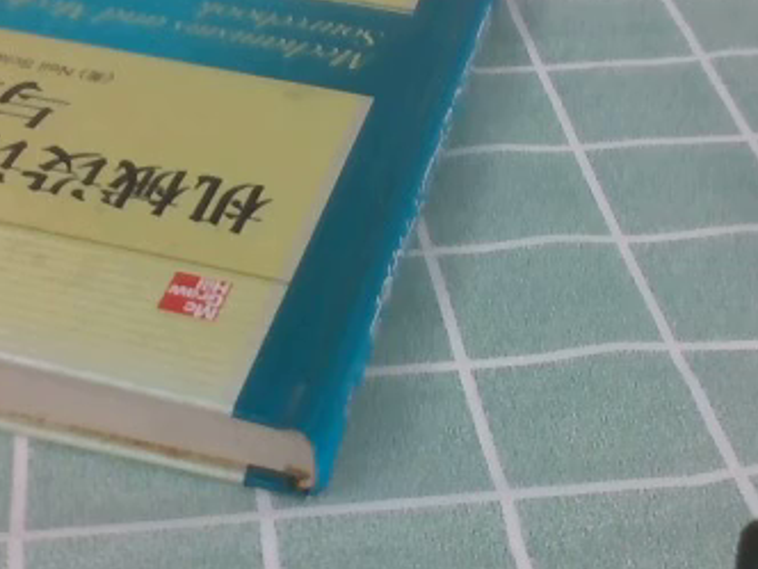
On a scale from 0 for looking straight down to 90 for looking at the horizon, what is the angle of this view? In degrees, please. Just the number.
49
